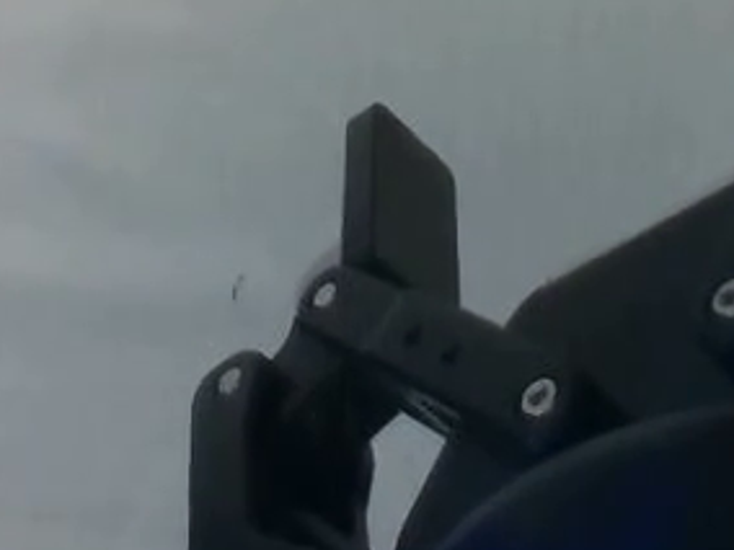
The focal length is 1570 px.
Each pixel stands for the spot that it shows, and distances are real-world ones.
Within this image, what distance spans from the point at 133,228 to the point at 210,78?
86mm

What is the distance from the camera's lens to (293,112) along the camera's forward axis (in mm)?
567

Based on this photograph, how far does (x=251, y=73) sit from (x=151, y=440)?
0.730 ft

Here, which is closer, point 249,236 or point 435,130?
point 435,130

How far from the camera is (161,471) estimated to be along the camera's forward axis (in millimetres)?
731

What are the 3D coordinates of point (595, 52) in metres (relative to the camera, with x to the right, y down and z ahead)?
(0.078, -0.076, 0.530)

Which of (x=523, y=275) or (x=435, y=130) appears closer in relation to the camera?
(x=435, y=130)

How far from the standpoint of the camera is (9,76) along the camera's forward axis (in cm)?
57.3

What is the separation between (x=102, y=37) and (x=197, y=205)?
0.269ft

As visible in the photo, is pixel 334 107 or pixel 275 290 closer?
pixel 334 107

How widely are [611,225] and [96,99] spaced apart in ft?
0.641

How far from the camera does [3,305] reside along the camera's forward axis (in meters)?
0.663

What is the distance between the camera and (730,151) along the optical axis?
551 millimetres

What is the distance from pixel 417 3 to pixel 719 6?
0.330 feet

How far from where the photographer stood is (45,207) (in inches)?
24.37

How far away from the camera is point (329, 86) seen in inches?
21.88

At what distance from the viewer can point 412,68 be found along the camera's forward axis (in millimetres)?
545

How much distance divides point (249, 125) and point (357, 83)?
0.153 ft

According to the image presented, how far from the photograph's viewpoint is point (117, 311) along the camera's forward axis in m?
0.656

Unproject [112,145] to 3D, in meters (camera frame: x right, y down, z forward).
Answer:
(-0.095, -0.048, 0.591)

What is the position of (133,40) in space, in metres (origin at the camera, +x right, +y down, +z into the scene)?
(-0.082, -0.083, 0.553)
